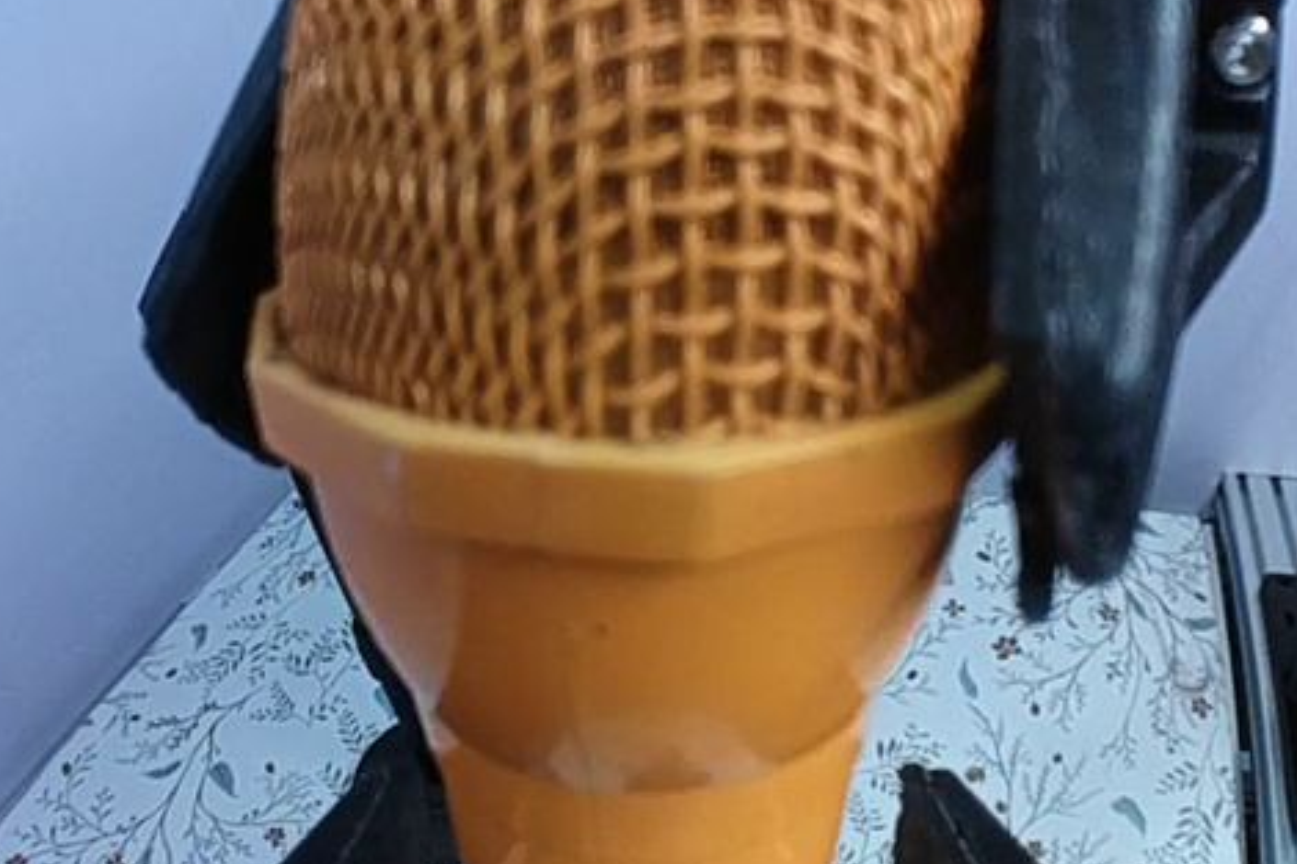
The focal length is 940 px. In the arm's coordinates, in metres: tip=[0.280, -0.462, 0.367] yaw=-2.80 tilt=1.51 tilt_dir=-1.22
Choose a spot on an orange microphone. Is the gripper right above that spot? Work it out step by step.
Orange microphone: pixel (622, 374)
Where the gripper would land: (656, 816)
Error right in the picture: about 0.004 m
Error up in the picture: about -0.016 m (measured in the arm's xy plane; from this camera angle, the point appears above the landing spot)
Picture right, in the arm's axes = (cos(yaw), sin(yaw)) = (cos(-2.80), sin(-2.80)) = (-0.942, -0.335)
Picture up, in the arm's axes = (-sin(yaw), cos(yaw)) = (0.335, -0.942)
Move = error right * picture right + error up * picture up = 0.004 * (-0.942, -0.335) + (-0.016) * (0.335, -0.942) = (-0.009, 0.014) m
Target = tip + move = (0.280, -0.462) + (-0.009, 0.014) = (0.271, -0.448) m
Distance to move = sqrt((-0.009)^2 + 0.014^2) = 0.017 m
Lined up (within 0.02 m)? 0.017 < 0.02, so yes
